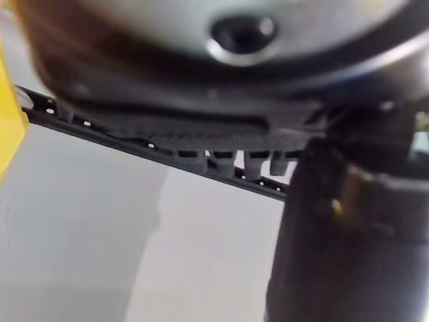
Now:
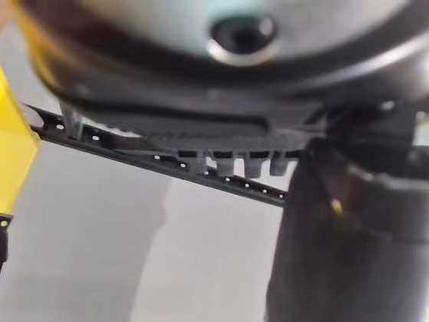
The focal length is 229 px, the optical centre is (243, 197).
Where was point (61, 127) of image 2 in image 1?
[52, 111]
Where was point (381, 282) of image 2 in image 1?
on the gripper
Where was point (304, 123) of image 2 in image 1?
on the gripper
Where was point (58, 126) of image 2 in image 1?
[48, 110]
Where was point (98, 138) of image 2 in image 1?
[90, 124]
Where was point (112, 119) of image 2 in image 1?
on the gripper
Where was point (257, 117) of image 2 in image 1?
on the gripper
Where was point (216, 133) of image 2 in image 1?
on the gripper
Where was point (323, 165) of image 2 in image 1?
on the gripper
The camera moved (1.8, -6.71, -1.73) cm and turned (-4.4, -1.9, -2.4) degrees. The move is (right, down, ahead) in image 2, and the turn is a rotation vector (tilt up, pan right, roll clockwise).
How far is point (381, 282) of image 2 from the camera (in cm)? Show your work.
Match in image 1: it moves with the camera, so can't triangulate
Estimated depth ≈ 4.7 cm
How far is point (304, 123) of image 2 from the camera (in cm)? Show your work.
Match in image 1: it moves with the camera, so can't triangulate
Estimated depth ≈ 6.1 cm
